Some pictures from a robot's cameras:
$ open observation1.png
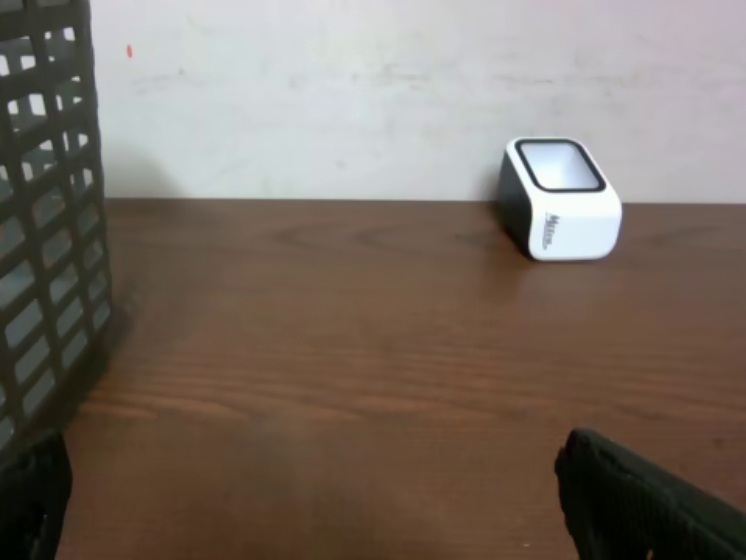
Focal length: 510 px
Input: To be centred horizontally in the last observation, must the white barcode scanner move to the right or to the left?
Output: left
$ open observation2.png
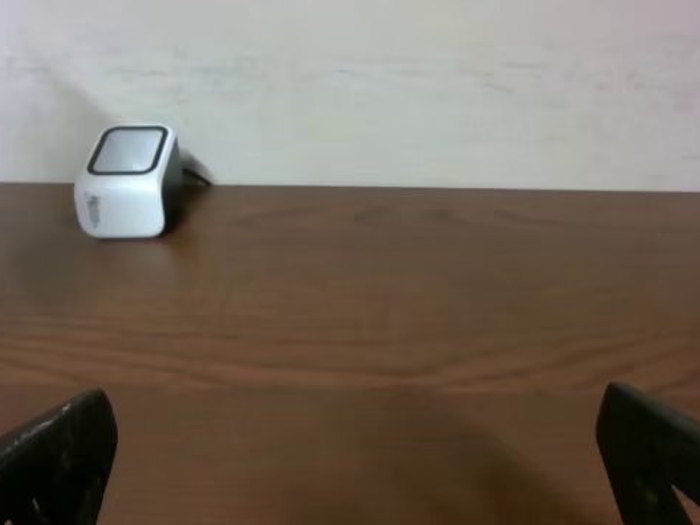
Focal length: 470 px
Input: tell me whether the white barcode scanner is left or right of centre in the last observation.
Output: left
